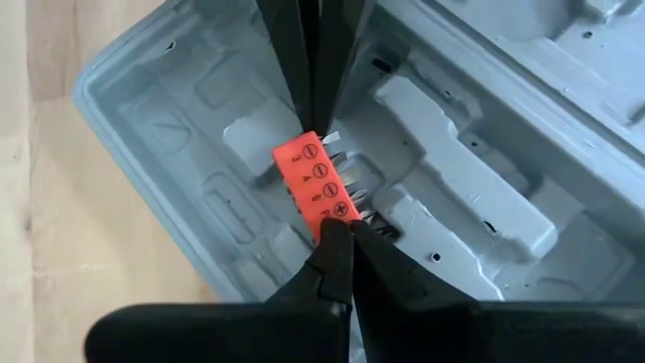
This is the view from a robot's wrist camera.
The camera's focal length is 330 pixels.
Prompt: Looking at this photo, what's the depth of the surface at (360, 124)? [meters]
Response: Close to 0.141 m.

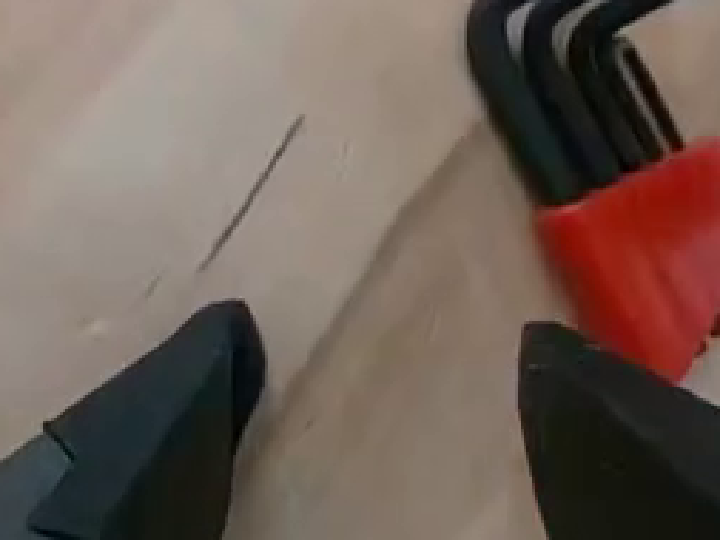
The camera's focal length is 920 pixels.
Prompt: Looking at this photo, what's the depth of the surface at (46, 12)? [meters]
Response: Close to 0.093 m.

